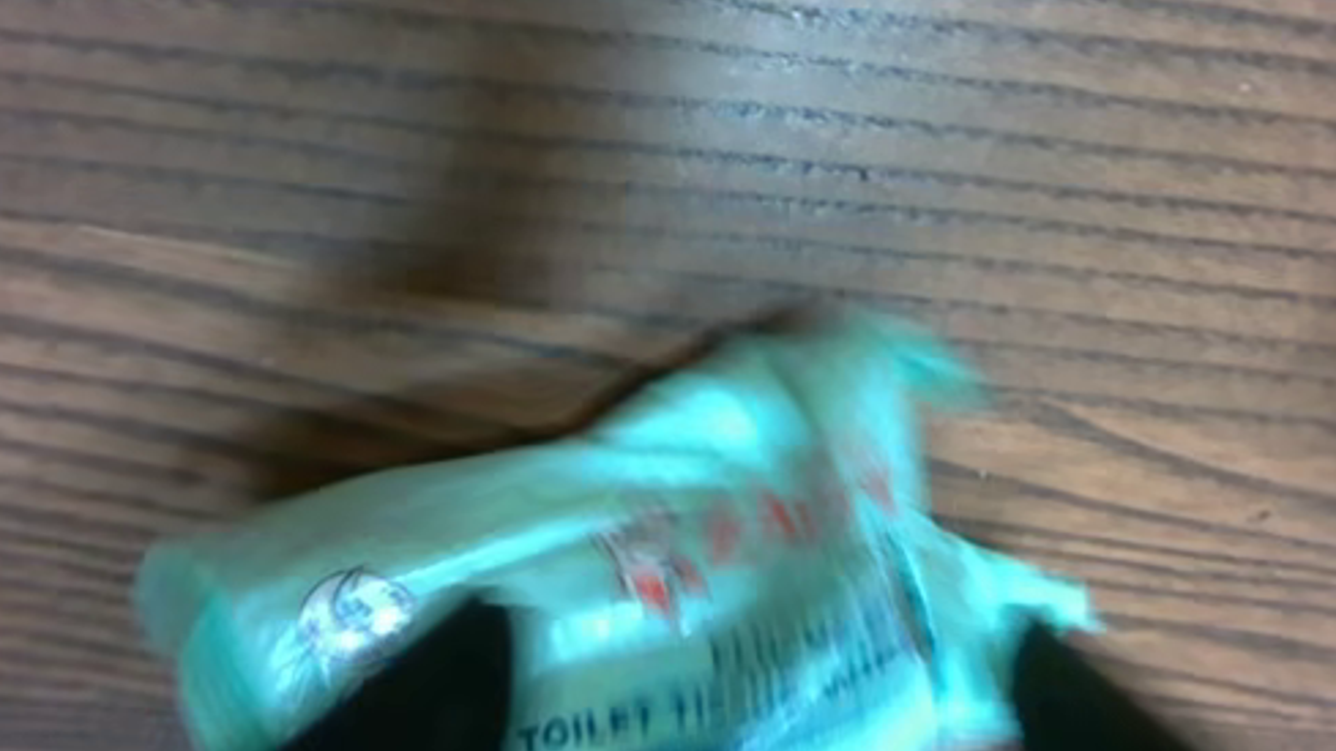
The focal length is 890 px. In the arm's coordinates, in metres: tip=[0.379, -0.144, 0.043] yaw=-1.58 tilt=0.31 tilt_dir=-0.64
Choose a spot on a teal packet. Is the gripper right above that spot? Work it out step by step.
Teal packet: pixel (766, 629)
Going straight down, the gripper lands at: (718, 538)
Offset right in the picture: about 0.005 m
Offset up in the picture: about -0.010 m
Picture right, in the arm's axes = (cos(yaw), sin(yaw)) = (cos(-1.58), sin(-1.58)) = (-0.009, -1.000)
Picture up, in the arm's axes = (-sin(yaw), cos(yaw)) = (1.000, -0.009)
Move = offset right * picture right + offset up * picture up = 0.005 * (-0.009, -1.000) + (-0.010) * (1.000, -0.009) = (-0.010, -0.005) m
New position = tip + move = (0.379, -0.144) + (-0.010, -0.005) = (0.369, -0.149) m
Length of the move = sqrt((-0.010)^2 + (-0.005)^2) = 0.011 m
Lined up (within 0.02 m)? 0.011 < 0.02, so yes
